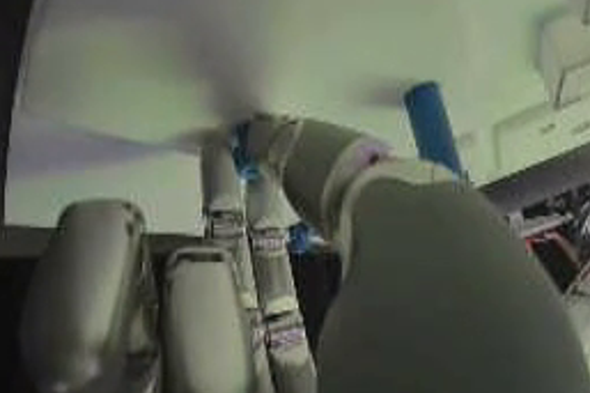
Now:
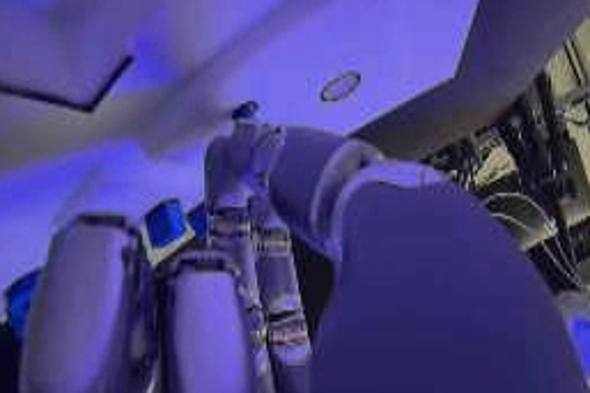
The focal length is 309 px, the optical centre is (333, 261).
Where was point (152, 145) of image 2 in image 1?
[501, 132]
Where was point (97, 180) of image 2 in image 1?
[462, 142]
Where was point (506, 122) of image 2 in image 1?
out of view
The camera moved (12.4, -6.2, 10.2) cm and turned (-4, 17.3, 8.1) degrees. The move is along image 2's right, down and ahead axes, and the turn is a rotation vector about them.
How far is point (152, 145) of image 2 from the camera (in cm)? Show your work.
Match in image 1: (501, 132)
Lens distortion: too large to triangulate
Depth by eye: about 11.7 cm
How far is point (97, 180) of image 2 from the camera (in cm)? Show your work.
Match in image 1: (462, 142)
Lens distortion: too large to triangulate
Depth by eye: about 11.4 cm
